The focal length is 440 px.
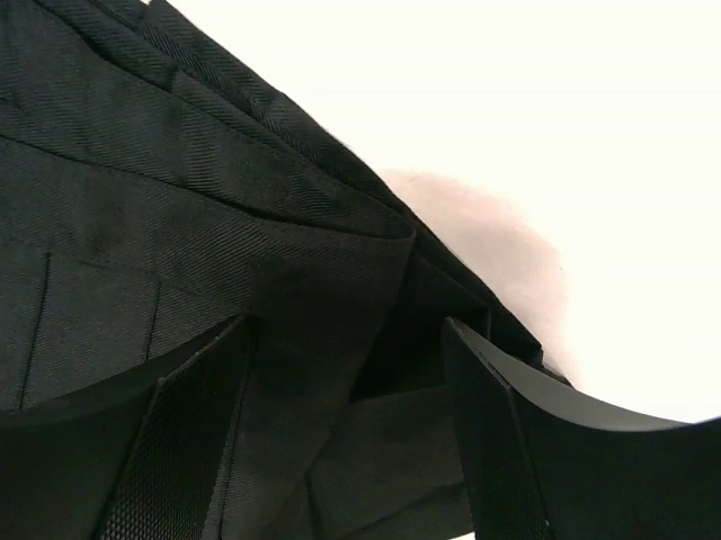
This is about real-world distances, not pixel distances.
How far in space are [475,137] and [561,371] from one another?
0.09 m

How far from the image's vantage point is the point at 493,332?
152 mm

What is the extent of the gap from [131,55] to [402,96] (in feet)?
0.28

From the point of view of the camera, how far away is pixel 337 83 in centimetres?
13.8

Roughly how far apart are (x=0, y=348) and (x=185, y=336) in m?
0.07

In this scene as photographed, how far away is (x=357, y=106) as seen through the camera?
13.9cm

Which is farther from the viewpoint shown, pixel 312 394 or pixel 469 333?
pixel 312 394

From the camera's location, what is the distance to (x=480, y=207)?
14.6 centimetres

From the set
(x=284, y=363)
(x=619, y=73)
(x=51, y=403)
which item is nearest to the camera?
(x=51, y=403)

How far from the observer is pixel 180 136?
0.446 feet

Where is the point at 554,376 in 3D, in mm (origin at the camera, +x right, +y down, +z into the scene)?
(73, 38, 166)

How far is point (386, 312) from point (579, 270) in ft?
0.22

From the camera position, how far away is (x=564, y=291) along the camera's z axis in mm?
153

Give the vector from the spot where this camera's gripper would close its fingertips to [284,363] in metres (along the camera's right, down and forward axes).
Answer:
(-0.020, 0.014, 0.003)

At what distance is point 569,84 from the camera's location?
128mm

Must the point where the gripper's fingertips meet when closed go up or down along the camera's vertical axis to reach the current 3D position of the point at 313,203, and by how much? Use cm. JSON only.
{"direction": "up", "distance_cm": 4.0}

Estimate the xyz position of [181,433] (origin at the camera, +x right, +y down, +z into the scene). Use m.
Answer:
(-0.040, 0.035, 0.097)

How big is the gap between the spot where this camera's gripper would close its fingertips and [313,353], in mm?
14

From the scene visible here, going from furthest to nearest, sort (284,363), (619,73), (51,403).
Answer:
(284,363), (619,73), (51,403)

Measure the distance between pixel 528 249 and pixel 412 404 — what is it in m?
0.07

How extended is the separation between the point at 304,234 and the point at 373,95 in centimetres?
4.9

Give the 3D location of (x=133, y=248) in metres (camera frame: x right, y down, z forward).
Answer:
(-0.076, -0.010, 0.147)

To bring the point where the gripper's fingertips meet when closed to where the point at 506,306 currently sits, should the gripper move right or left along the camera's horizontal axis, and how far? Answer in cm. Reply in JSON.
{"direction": "right", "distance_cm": 5.9}

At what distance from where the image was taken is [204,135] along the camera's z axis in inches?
5.33

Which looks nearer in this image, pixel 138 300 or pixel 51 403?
pixel 51 403

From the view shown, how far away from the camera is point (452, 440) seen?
0.16 metres
